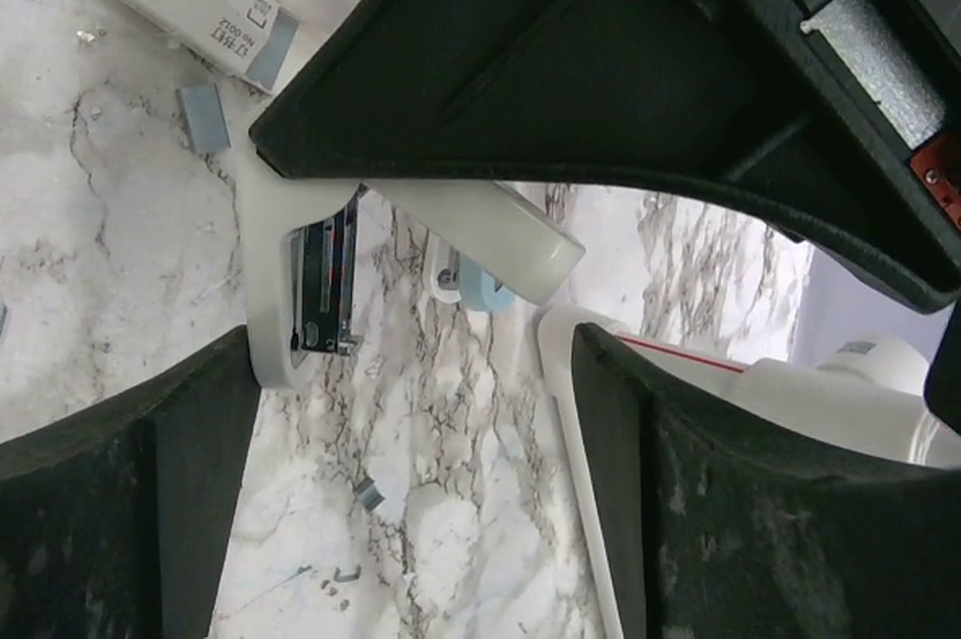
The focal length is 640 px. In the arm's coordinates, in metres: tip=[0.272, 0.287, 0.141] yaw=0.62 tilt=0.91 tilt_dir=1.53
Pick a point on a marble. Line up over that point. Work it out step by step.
Marble: pixel (72, 210)
Going straight down, the gripper lands at: (231, 256)
Error right in the image: about -0.053 m
Error up in the image: about 0.023 m
Image right, in the arm's axes = (cos(yaw), sin(yaw)) = (cos(0.62), sin(0.62)) = (0.814, 0.581)
Image up, in the arm's axes = (-sin(yaw), cos(yaw)) = (-0.581, 0.814)
Move = error right * image right + error up * image up = -0.053 * (0.814, 0.581) + 0.023 * (-0.581, 0.814) = (-0.057, -0.012) m
Goal = tip + move = (0.272, 0.287) + (-0.057, -0.012) = (0.215, 0.275) m
Distance to move = sqrt((-0.057)^2 + (-0.012)^2) = 0.058 m
Already lined up (within 0.02 m)? 0.058 >= 0.02, so no
